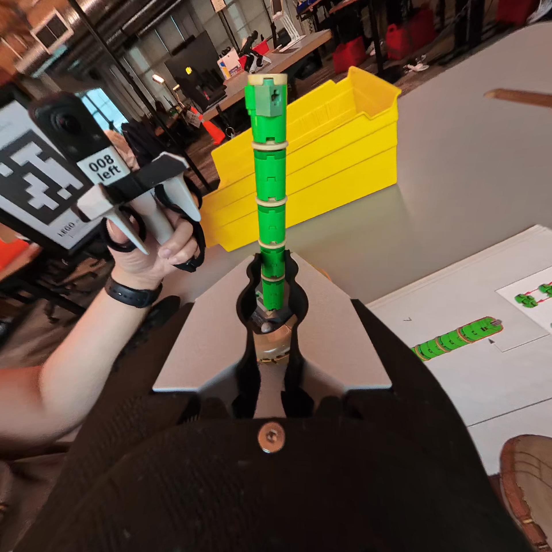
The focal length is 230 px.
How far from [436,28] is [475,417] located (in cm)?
437.8

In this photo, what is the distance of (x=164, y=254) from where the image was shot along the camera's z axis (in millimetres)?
249

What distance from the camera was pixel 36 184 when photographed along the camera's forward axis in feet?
1.776

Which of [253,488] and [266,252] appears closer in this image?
[253,488]

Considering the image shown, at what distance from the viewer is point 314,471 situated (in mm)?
45

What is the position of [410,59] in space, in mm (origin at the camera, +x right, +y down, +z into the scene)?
(1388, -2241, 2396)

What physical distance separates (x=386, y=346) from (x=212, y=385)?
5.5cm

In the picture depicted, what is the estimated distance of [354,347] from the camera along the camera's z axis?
75 millimetres

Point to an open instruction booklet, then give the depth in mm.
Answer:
[448, 343], 165 mm

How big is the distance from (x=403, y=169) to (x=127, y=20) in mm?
7475

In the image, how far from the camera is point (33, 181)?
0.535 metres

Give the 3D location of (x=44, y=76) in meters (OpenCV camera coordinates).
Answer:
(-4.809, -4.145, 4.821)

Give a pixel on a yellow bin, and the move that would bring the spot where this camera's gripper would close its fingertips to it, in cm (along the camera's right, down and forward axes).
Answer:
[328, 167], offset (6.5, -11.7, 12.4)

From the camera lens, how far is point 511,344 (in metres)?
0.148

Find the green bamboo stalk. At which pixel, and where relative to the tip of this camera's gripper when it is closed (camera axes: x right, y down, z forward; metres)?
(270, 185), offset (-0.001, -0.031, -0.041)

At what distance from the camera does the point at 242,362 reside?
0.233 feet

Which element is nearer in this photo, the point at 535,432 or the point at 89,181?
the point at 535,432

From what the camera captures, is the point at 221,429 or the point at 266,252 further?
the point at 266,252

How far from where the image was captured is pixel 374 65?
10.213 ft

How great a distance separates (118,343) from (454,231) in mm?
407
